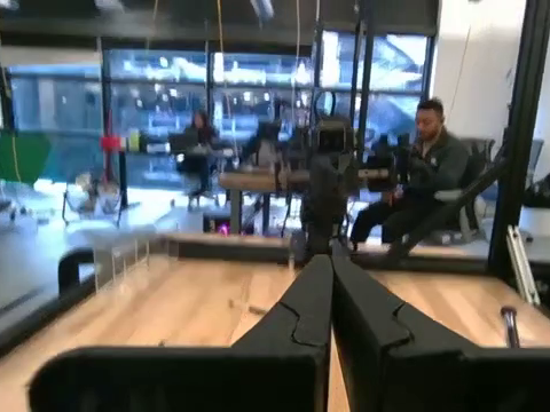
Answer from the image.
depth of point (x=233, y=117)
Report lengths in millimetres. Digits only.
4294
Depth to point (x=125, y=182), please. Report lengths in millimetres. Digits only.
4281
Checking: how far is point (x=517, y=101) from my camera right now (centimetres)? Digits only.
65.0
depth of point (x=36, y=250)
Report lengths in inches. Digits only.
125.8
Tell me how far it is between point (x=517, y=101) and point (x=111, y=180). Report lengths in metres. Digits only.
4.283
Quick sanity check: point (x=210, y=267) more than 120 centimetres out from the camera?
No.
